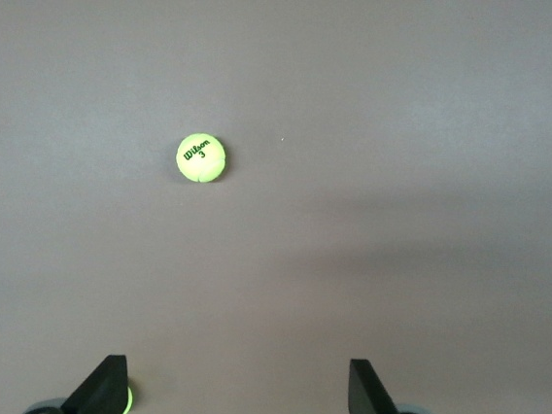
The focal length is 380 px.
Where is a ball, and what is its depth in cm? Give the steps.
Position in the image: (201, 157)
Edge pixels: (176, 157), (225, 157)
Size in pixels = 225 − 176 = 49 px
Real size ≈ 6.8 cm
Depth = focal length × real size / size in pixels = 380 × 6.8 / 49 = 52.7 cm
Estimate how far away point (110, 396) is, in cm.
13.5
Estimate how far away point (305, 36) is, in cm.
54.3
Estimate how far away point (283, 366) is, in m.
0.640
